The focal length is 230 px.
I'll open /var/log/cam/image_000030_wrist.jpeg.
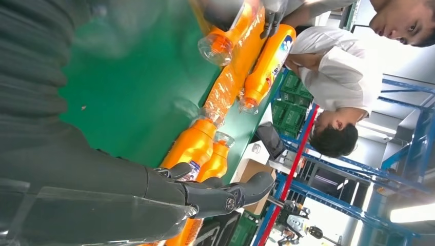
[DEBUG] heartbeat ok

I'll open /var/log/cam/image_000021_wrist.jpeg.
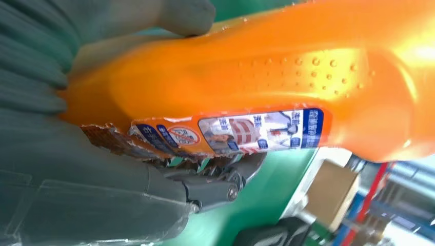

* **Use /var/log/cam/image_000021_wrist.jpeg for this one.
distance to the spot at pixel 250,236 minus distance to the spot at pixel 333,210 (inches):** -10.6
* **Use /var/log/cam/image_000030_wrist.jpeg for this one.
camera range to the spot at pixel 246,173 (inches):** 43.1
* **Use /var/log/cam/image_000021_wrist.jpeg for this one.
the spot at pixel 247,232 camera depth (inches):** 21.5
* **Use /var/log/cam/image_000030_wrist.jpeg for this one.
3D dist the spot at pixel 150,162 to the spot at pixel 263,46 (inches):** 18.8
